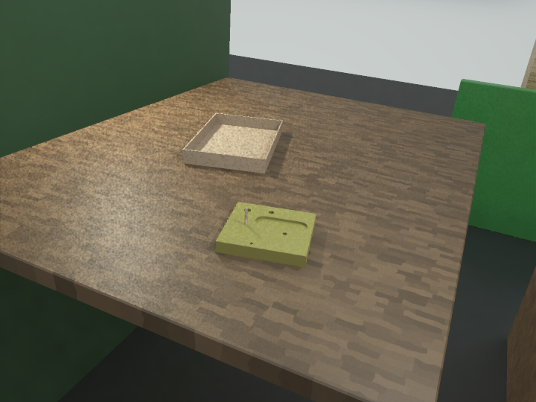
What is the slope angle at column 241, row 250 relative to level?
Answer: about 90 degrees
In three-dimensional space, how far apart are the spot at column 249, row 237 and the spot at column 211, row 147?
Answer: about 38.4 cm
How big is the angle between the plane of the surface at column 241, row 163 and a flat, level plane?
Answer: about 90 degrees
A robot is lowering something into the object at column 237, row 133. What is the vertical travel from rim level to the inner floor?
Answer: about 2.6 cm
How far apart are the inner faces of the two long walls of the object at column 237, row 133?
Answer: about 15.8 cm
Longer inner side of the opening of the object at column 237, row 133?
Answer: about 24.6 cm
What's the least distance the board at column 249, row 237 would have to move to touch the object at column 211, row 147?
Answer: about 16.1 cm
